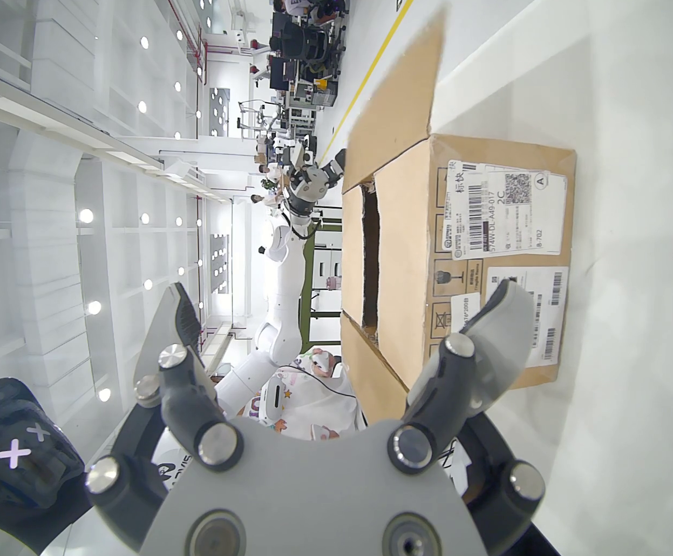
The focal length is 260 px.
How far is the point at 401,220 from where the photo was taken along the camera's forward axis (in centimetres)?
24.0

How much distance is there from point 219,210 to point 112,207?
9.336ft

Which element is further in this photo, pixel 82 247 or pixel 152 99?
pixel 152 99

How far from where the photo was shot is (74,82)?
3338 millimetres

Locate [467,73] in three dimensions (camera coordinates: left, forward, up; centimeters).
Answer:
(-19.8, 36.3, 30.7)

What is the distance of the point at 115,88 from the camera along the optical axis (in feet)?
13.569

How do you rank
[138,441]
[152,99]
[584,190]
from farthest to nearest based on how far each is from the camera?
[152,99]
[584,190]
[138,441]

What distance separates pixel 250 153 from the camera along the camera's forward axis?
5691 mm

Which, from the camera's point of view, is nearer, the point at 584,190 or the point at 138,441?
the point at 138,441

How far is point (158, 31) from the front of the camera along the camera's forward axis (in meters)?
4.786

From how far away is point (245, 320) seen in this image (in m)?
7.376

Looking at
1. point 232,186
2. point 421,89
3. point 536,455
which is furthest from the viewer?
point 232,186

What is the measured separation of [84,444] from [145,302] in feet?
9.266

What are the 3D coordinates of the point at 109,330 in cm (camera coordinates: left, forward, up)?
(433.5, 458.3, -102.0)

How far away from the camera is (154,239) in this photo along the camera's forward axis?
19.188 ft

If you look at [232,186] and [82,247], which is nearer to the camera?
[82,247]

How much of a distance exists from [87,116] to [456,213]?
241.02 inches

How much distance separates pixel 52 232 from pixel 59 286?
2.889 feet

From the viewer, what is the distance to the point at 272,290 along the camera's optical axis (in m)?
0.549

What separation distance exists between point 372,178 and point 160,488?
12.45 inches

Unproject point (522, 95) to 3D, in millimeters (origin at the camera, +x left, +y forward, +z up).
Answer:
(-216, 279, 211)

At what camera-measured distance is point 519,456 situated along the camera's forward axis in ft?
1.004

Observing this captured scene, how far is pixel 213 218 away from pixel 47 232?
401.4 cm
